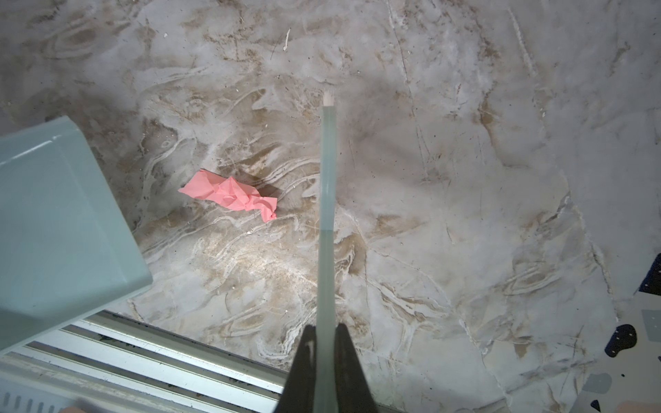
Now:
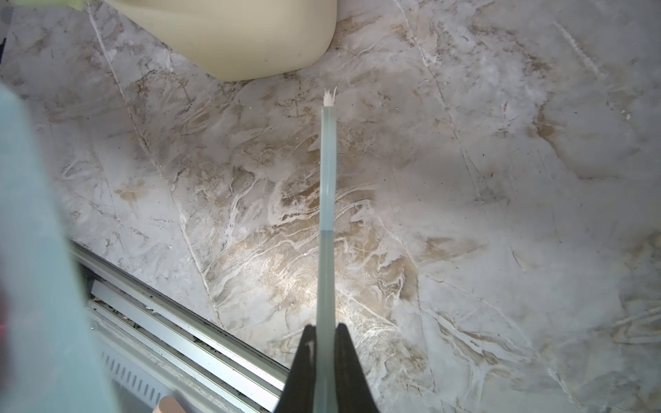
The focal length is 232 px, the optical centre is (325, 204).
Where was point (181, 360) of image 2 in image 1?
[83, 363]
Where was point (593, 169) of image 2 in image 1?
[513, 158]
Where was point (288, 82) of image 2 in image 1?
[223, 8]
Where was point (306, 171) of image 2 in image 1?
[249, 135]
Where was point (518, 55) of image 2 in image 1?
[476, 36]
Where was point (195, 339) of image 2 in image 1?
[102, 337]
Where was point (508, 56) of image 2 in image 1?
[468, 35]
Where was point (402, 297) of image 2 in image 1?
[351, 272]
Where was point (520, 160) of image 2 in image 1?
[463, 144]
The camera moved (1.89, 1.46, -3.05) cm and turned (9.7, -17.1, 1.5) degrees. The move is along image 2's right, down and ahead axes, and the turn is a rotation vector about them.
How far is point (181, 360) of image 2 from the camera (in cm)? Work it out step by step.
In image 1: (83, 363)
Lens distortion: small, but non-square pixels can throw off triangulation
Depth by eye ≈ 31.7 cm
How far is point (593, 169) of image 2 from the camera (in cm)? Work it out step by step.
In image 1: (513, 158)
Lens distortion: small
Corrected for the turn = (513, 158) rotated by (-9.7, 17.1, -1.5) degrees = (660, 181)
Parallax in x = 660 − 593 = 67 px
Pixels from centre = 660 − 325 = 335 px
Depth = (focal length × move right − pixels from centre × move ahead) / parallax = (232 × 1.89 − 335 × (-3.05)) / 67 = (438.48 − (-1021.75)) / 67 = 1460.23 / 67 = 21.8 cm
